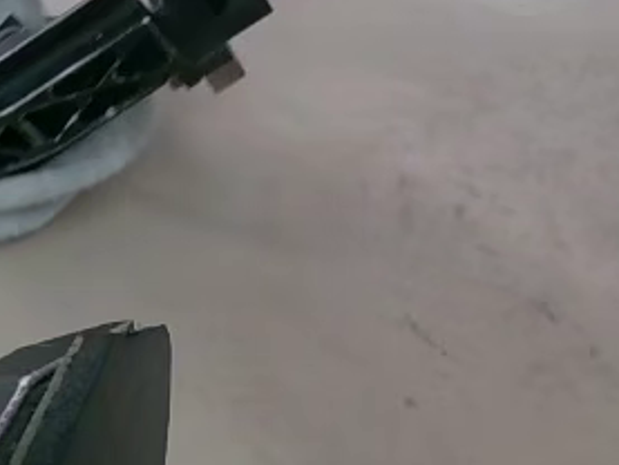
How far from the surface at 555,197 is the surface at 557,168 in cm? Approximately 1.6 centimetres.
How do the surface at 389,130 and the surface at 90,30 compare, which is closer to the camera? The surface at 90,30, it seems.
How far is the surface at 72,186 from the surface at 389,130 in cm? My estimate is 10.7 centimetres.
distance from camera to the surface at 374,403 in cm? Depth: 20.0 centimetres.
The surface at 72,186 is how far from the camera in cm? About 22.8 centimetres.
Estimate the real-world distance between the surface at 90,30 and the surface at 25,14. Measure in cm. It's about 3.8 centimetres.
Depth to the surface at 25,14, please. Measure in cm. I'd estimate 23.5 centimetres.
